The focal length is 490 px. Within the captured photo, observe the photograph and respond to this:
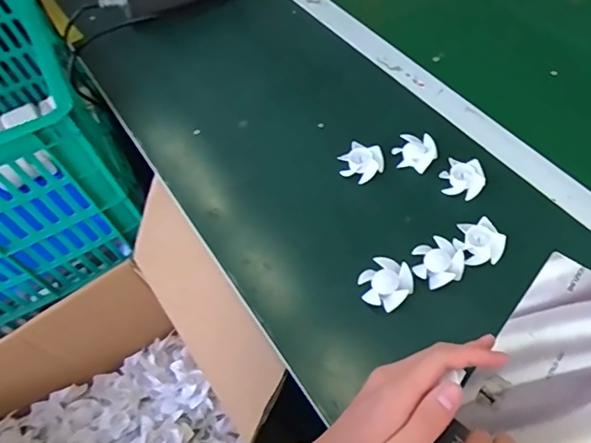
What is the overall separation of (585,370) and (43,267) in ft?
2.23

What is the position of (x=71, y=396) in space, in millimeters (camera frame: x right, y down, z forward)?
(-298, 243, 797)

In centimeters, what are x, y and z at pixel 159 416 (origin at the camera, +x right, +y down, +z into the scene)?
(-17.2, 26.5, 74.9)

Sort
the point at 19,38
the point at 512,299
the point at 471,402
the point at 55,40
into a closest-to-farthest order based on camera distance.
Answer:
the point at 471,402 → the point at 512,299 → the point at 55,40 → the point at 19,38

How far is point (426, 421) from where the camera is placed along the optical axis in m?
0.31

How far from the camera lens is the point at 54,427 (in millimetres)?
774

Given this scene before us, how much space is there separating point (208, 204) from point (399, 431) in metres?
0.32

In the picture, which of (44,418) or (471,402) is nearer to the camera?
(471,402)

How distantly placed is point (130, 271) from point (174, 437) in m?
0.23

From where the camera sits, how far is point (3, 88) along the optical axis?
101.8cm

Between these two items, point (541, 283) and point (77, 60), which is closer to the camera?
point (541, 283)

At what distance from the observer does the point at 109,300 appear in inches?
28.26

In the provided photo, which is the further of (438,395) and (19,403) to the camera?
(19,403)

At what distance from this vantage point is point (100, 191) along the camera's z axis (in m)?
0.69

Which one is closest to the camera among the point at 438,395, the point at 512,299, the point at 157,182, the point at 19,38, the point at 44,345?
the point at 438,395

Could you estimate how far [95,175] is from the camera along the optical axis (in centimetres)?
67.1

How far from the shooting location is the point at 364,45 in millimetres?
674

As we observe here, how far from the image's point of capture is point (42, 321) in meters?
0.69

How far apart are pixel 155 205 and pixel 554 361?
0.48m

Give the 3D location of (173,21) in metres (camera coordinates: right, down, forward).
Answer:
(-0.172, -0.301, 0.780)

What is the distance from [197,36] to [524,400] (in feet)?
2.31

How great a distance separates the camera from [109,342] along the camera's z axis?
77.6 cm

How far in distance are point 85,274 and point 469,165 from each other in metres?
0.61
